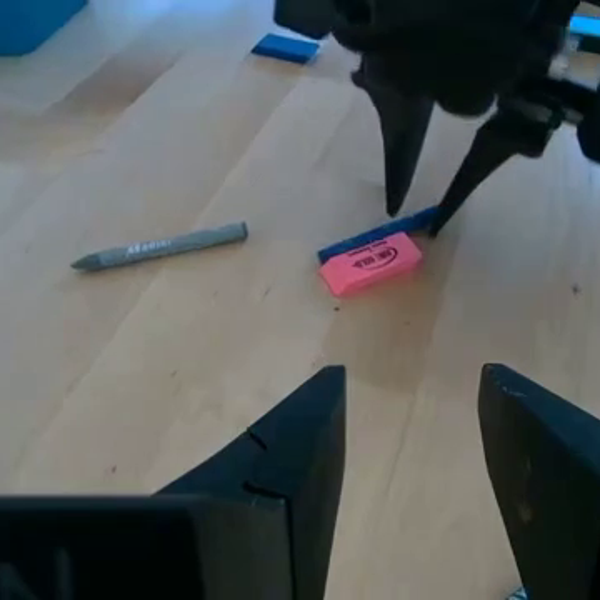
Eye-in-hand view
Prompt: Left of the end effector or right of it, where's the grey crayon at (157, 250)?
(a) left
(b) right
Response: (a) left

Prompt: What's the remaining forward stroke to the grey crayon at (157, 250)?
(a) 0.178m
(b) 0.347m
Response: (a) 0.178m

